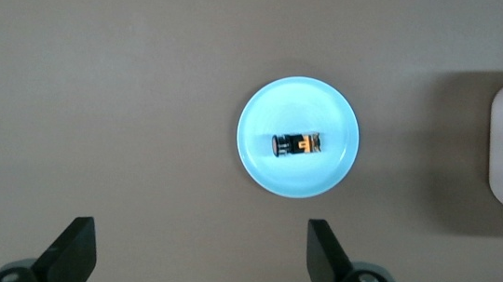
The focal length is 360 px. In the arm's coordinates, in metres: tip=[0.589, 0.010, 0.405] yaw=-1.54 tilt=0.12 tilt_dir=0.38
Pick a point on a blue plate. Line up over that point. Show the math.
Blue plate: pixel (293, 105)
Where the gripper would land: (228, 147)
Offset right in the image ≈ 0.104 m
Offset up in the image ≈ 0.065 m
Image right, in the arm's axes = (cos(yaw), sin(yaw)) = (cos(-1.54), sin(-1.54)) = (0.031, -1.000)
Image up, in the arm's axes = (-sin(yaw), cos(yaw)) = (1.000, 0.031)
Move = offset right * image right + offset up * image up = 0.104 * (0.031, -1.000) + 0.065 * (1.000, 0.031) = (0.068, -0.102) m
Goal = tip + move = (0.589, 0.010) + (0.068, -0.102) = (0.657, -0.092) m
Distance to move = sqrt(0.068^2 + (-0.102)^2) = 0.123 m
Lined up before the move (within 0.02 m)? 0.123 >= 0.02, so no
